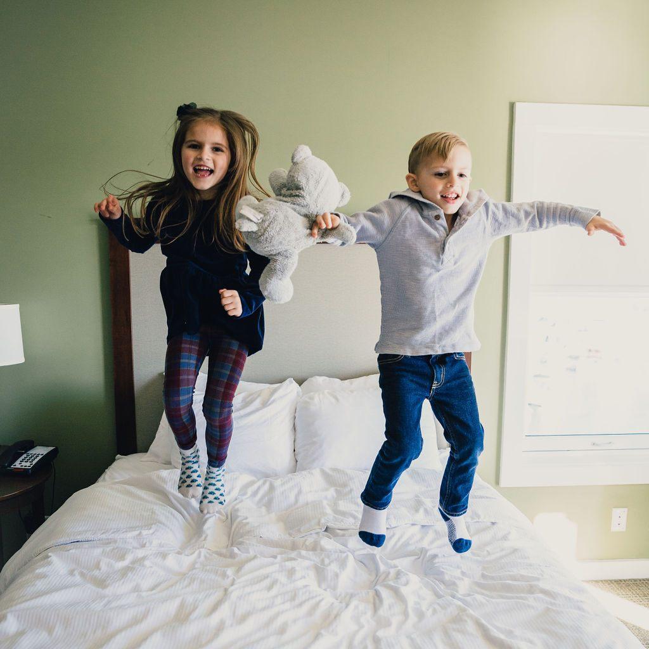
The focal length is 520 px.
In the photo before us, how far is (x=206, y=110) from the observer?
140 centimetres

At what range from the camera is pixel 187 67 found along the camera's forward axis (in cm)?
249

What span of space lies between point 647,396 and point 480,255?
7.07ft

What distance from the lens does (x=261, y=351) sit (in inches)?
103

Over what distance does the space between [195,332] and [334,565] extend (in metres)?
0.83

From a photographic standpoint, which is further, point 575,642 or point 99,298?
point 99,298

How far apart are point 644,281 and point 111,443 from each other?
297 cm

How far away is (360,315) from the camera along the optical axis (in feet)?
8.63

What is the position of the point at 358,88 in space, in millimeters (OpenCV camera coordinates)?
(169, -1179, 2584)

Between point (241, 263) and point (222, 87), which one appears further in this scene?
point (222, 87)

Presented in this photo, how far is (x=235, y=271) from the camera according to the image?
1473 mm

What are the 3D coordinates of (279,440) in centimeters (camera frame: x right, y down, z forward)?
(-20, 52, 231)

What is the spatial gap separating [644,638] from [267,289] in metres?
2.44

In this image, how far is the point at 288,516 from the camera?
6.08ft

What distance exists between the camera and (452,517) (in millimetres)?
1525

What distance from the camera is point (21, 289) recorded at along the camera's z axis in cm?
254

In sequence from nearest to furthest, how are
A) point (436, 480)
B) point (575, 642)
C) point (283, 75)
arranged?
point (575, 642), point (436, 480), point (283, 75)

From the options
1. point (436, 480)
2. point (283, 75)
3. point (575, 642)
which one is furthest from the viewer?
point (283, 75)

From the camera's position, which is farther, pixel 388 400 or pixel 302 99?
pixel 302 99

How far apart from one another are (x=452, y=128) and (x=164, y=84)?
1.45 meters

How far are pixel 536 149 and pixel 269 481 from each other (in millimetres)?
2139

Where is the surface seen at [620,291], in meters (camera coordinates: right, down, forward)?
(1.61, -0.18, 2.81)

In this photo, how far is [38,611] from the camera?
1.34 meters
